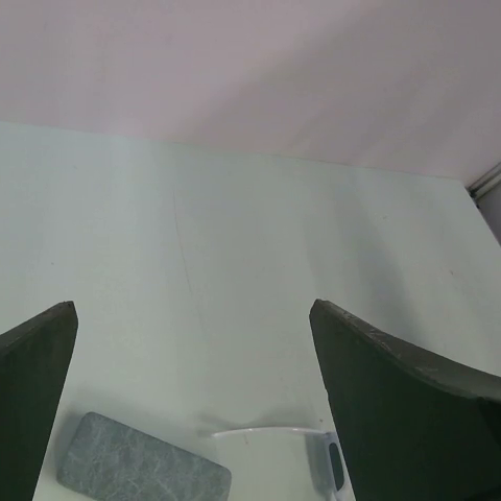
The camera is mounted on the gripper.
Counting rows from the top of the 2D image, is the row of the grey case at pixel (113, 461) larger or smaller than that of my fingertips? larger
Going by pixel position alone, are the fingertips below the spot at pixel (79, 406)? no
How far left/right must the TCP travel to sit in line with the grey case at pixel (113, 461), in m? 0.075 m to the left
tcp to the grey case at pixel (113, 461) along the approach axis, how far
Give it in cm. about 0.9 cm
